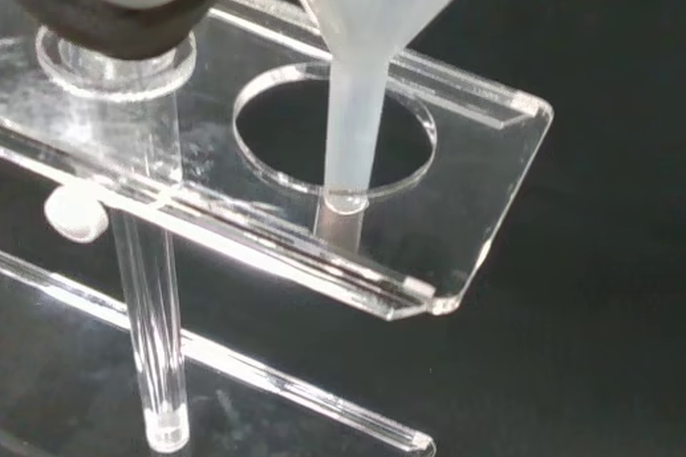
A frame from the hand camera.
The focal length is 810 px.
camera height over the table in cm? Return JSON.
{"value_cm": 30.1}

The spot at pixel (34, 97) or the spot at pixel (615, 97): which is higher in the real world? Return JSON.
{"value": "spot at pixel (34, 97)"}

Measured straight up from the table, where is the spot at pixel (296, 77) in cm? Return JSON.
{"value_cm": 18.5}

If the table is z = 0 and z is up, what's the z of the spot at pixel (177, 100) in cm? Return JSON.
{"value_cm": 18.5}

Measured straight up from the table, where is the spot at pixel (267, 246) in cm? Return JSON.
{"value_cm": 18.2}

